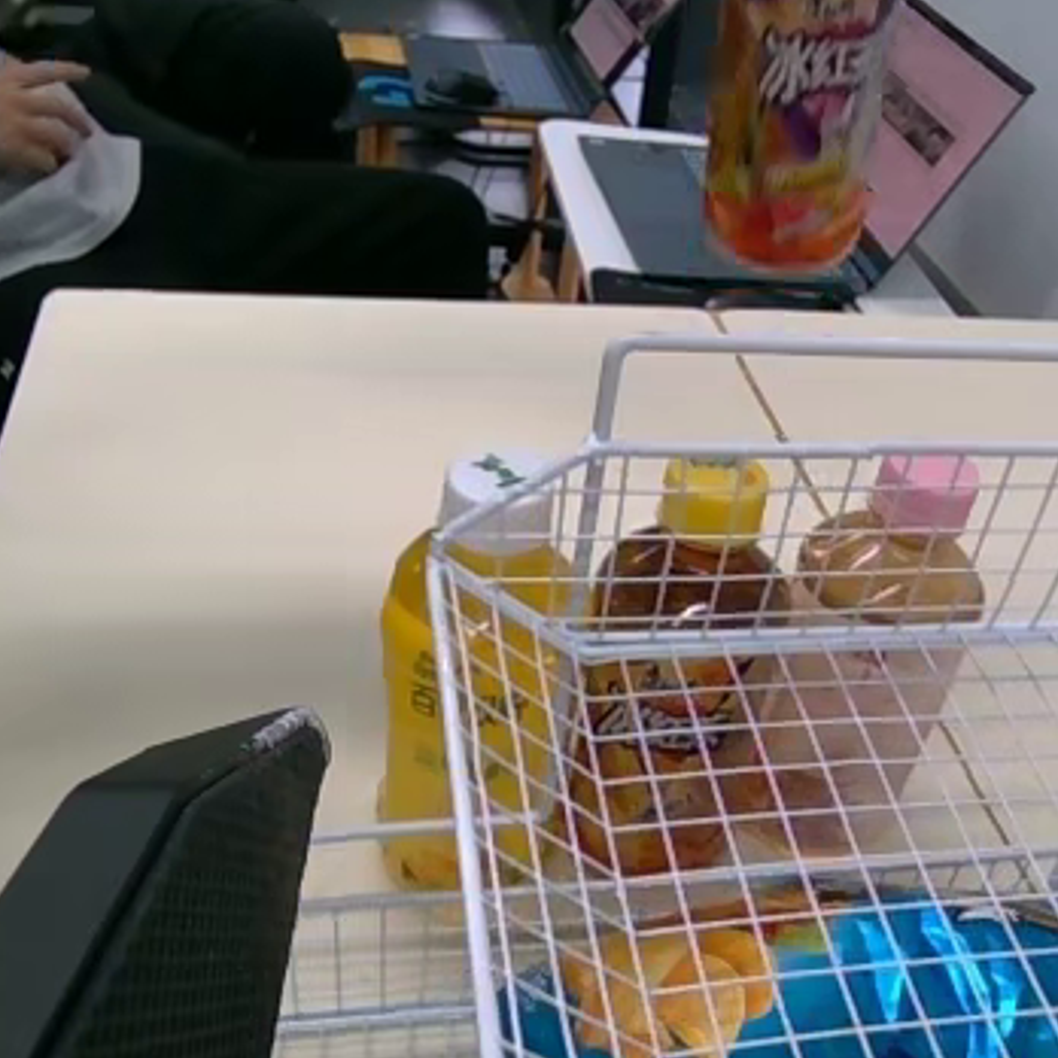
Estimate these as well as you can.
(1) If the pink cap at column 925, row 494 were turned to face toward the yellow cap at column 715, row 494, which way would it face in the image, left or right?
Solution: left
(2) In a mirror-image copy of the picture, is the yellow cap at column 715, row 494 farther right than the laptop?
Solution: yes
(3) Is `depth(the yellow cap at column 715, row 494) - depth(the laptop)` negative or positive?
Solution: negative
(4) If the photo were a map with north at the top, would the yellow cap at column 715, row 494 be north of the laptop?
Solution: no
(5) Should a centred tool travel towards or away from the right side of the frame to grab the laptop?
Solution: towards
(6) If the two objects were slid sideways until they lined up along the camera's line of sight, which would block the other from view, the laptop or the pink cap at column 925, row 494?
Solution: the pink cap
